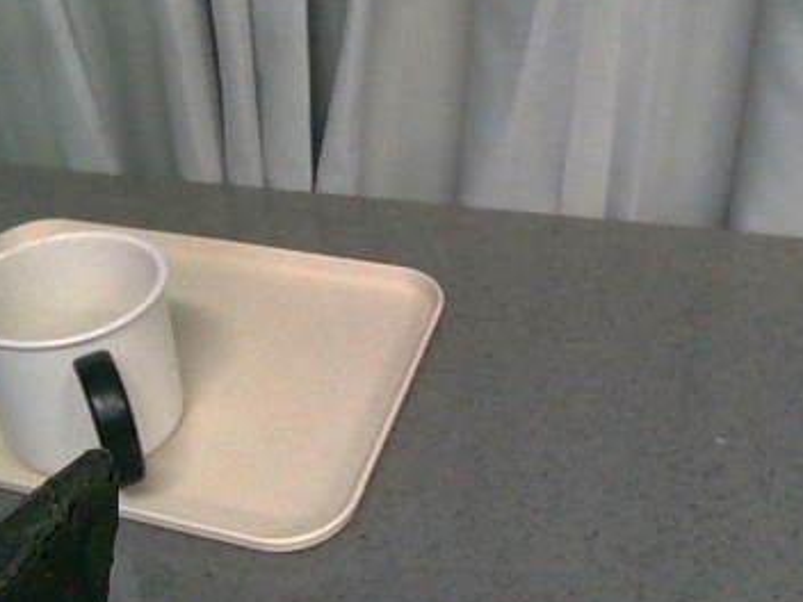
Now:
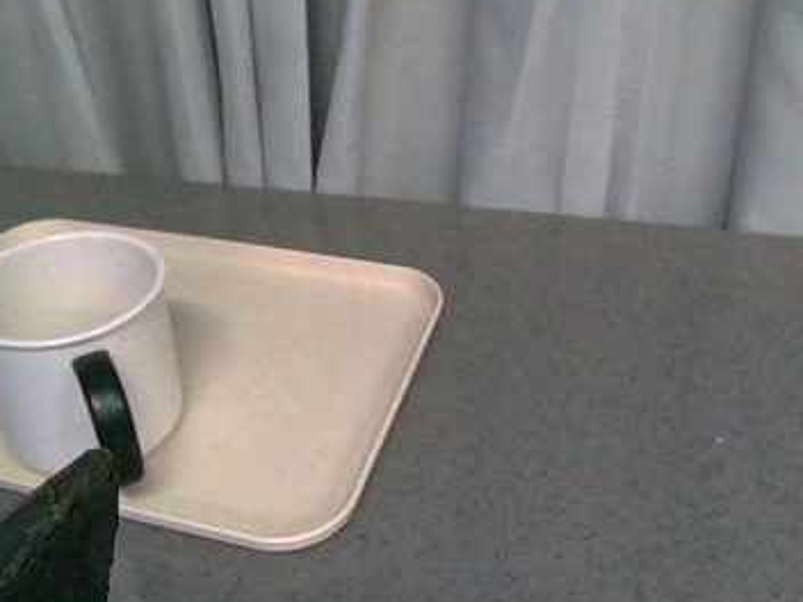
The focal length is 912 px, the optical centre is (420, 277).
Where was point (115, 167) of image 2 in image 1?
[115, 168]
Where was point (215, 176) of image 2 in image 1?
[216, 177]
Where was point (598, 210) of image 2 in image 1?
[599, 211]
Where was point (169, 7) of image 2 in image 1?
[170, 8]
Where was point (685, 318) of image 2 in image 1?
[686, 318]
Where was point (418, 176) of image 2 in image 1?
[418, 177]
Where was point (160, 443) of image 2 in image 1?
[162, 443]
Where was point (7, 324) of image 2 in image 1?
[9, 325]
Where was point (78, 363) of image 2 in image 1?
[80, 364]
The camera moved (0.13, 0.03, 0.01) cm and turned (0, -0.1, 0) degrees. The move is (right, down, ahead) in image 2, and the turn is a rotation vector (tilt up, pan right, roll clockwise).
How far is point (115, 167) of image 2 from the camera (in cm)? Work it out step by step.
In image 1: (115, 168)
Lens distortion: small
With the camera's turn undone = (115, 168) rotated by (0, 0.1, 0) degrees = (117, 168)
Parallax in x = 117 - 115 = 2 px, too small to triangulate
Estimated depth ≈ 72.2 cm
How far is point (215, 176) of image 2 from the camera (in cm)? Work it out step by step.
In image 1: (216, 177)
Lens distortion: small
With the camera's turn undone = (216, 177) rotated by (0, 0.1, 0) degrees = (218, 177)
Parallax in x = 218 - 215 = 3 px, too small to triangulate
Estimated depth ≈ 70.4 cm
